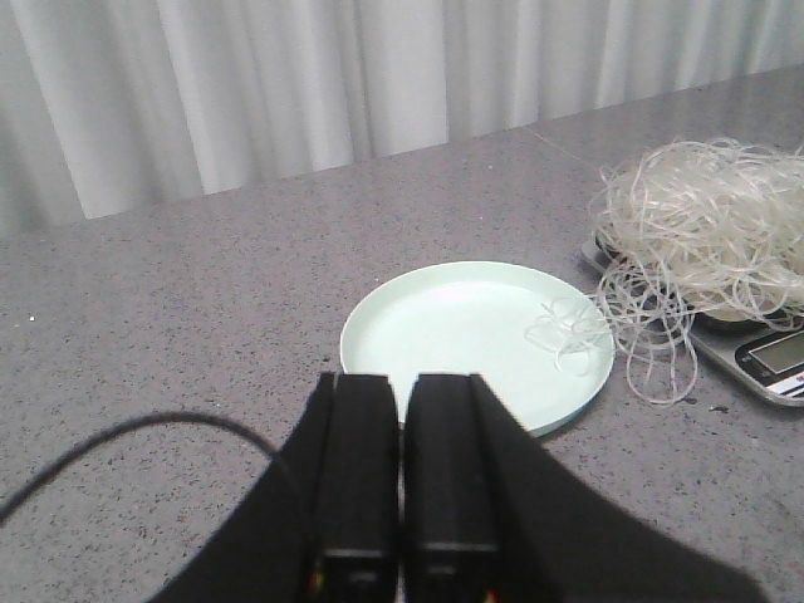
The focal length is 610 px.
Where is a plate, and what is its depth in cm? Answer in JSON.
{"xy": [459, 317], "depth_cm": 46.9}
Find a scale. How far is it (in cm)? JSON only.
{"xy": [763, 358], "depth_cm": 37.9}
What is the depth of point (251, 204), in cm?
67.1
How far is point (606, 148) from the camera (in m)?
0.725
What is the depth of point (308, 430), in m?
0.095
